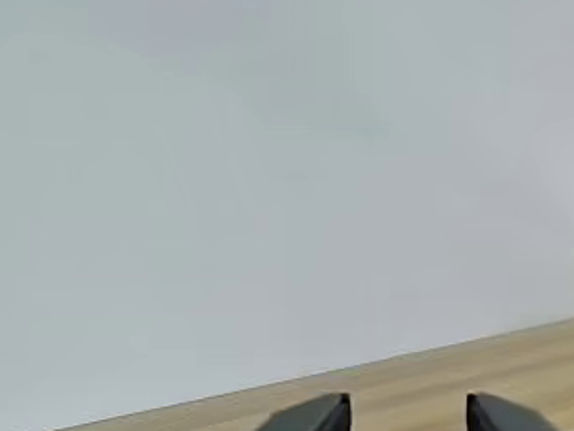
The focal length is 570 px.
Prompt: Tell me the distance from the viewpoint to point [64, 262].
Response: The camera is 68.7cm from point [64, 262].

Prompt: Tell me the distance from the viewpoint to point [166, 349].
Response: The camera is 69.5cm from point [166, 349].

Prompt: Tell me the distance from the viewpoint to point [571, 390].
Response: The camera is 48.1cm from point [571, 390].

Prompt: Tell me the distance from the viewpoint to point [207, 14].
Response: The camera is 73.5cm from point [207, 14].

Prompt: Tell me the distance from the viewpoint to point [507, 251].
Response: The camera is 78.9cm from point [507, 251].

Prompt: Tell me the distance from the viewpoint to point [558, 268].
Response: The camera is 80.1cm from point [558, 268].

